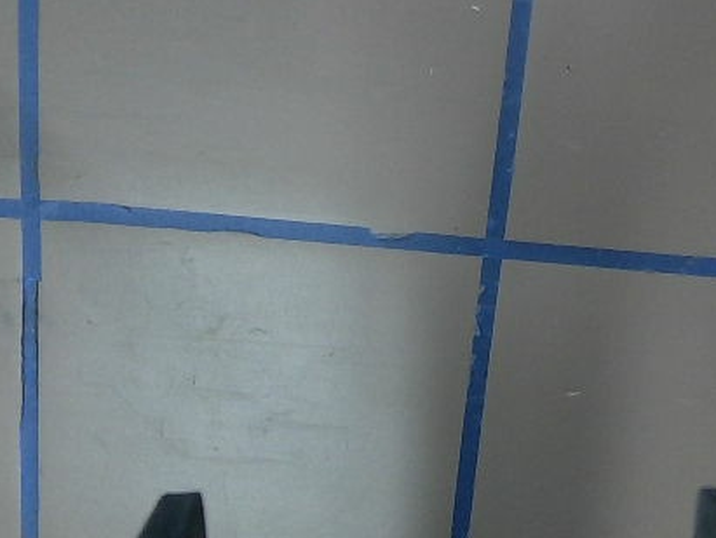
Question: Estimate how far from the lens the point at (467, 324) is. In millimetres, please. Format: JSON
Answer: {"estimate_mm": 421}

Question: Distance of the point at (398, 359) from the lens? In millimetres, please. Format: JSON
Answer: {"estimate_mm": 426}

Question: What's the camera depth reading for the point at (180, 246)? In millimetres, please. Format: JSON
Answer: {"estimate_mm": 424}

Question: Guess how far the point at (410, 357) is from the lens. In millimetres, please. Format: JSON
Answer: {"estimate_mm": 425}

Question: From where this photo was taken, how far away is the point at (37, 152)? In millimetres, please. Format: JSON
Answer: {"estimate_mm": 422}

